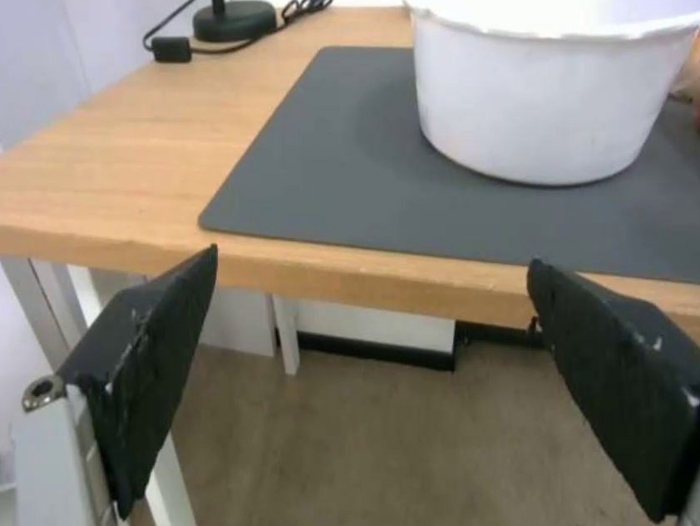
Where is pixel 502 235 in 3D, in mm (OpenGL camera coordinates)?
(106, 15, -284)

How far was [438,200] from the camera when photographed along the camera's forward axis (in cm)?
31.8

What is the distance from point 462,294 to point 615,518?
0.954 meters

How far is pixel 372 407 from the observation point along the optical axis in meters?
1.132

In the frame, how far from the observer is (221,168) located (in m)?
0.376

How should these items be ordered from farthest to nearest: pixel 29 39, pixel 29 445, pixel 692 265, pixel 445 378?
pixel 445 378, pixel 29 39, pixel 692 265, pixel 29 445

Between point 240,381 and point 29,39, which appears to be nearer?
point 29,39

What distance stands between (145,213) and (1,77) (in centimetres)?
69.9

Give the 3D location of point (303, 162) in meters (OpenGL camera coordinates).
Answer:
(-0.042, 0.069, -0.369)

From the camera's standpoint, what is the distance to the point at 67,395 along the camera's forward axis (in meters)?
0.071

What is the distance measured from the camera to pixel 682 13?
0.316 metres

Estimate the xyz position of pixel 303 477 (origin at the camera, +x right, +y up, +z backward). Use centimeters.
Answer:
(-11.6, -40.4, -100.5)

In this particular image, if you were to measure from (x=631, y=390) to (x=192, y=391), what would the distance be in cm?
125.4

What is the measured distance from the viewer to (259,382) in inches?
47.52

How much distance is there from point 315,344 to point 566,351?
3.882 feet

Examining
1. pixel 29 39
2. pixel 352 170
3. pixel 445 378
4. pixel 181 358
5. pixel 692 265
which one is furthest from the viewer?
pixel 445 378

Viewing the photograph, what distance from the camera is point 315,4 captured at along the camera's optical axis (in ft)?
2.625

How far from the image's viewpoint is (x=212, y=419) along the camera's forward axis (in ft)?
3.677

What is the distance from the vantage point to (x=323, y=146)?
1.281 feet

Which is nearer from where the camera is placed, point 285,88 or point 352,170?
point 352,170

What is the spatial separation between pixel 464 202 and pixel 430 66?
0.291ft

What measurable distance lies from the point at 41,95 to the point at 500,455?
4.071ft

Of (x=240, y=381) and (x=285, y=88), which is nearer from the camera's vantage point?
(x=285, y=88)
